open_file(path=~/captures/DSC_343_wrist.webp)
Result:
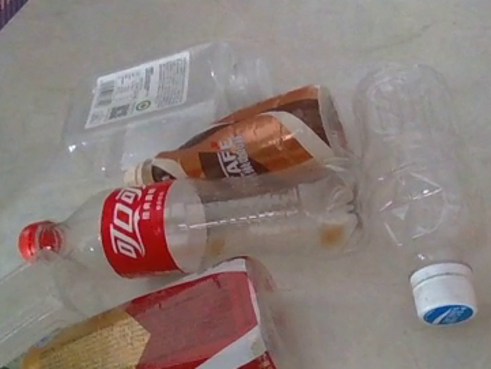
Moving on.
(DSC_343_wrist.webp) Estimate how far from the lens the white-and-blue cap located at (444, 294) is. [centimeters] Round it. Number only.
25

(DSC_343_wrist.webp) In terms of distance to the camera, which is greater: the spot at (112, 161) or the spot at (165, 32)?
spot at (165, 32)

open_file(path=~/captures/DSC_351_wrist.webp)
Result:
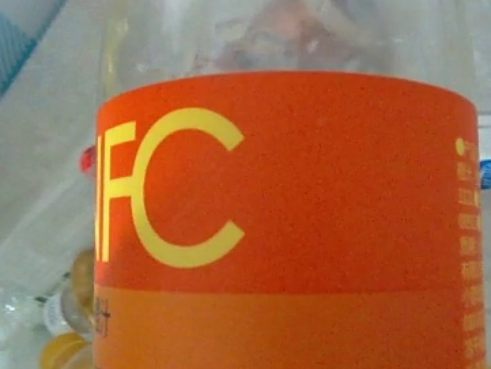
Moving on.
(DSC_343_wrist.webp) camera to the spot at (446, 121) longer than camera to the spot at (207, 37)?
no

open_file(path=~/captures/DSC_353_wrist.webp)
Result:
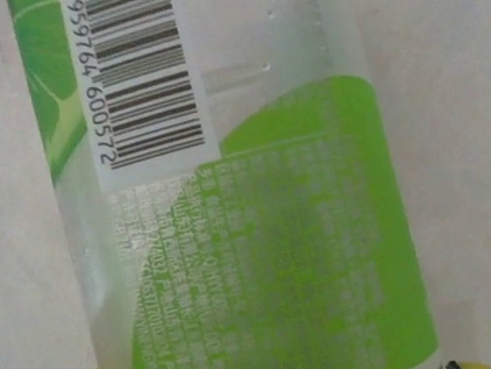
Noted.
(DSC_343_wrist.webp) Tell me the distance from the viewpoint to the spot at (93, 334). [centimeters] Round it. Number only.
29

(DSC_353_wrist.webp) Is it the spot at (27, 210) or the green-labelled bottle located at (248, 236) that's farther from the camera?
spot at (27, 210)

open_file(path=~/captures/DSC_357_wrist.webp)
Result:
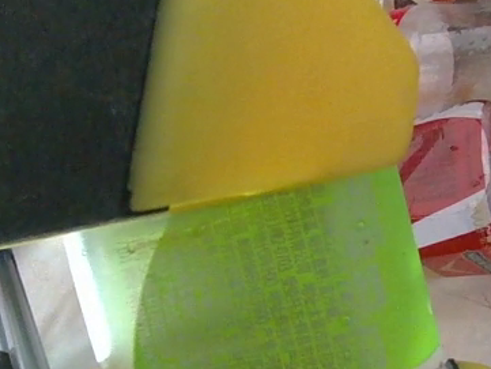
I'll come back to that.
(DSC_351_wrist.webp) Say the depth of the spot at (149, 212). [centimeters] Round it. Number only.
6

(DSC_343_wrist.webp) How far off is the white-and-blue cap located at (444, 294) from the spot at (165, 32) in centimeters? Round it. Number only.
42

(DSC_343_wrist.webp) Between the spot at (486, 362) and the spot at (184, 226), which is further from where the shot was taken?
spot at (184, 226)

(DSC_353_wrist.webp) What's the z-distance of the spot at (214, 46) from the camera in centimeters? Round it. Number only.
7

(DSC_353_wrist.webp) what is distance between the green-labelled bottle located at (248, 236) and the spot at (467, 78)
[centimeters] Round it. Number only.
8

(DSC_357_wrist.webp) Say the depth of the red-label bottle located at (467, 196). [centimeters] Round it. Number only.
20

